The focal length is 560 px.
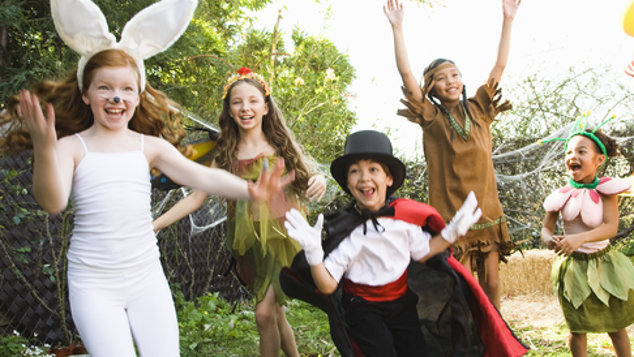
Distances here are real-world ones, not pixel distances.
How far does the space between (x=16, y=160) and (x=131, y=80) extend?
235cm

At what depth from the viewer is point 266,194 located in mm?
2080

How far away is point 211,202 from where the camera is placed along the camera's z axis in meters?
5.23

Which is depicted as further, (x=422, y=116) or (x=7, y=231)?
(x=7, y=231)

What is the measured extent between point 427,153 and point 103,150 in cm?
166

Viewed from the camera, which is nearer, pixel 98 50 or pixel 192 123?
pixel 98 50

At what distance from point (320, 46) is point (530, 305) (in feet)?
12.6

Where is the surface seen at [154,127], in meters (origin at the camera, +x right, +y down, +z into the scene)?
(-0.69, -0.22, 2.47)

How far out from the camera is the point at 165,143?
228 centimetres

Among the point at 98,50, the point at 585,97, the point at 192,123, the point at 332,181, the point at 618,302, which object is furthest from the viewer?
the point at 585,97

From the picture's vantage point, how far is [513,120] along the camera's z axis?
6.58 metres

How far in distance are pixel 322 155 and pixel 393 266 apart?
398 centimetres

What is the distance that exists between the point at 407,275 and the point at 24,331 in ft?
9.65

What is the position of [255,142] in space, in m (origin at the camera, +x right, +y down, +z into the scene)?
(-0.31, -0.18, 2.91)

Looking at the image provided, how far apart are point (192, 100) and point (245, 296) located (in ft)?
7.08

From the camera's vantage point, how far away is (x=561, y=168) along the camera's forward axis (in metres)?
5.89

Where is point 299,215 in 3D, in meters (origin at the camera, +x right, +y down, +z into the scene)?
(-0.07, 0.14, 2.19)

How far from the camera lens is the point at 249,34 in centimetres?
683

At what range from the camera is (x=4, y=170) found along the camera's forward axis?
12.7 feet

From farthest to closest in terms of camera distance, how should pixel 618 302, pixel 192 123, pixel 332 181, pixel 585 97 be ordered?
pixel 585 97, pixel 332 181, pixel 192 123, pixel 618 302

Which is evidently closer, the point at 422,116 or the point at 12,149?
the point at 12,149

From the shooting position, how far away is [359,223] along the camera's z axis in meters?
2.40

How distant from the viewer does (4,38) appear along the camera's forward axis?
15.2 feet
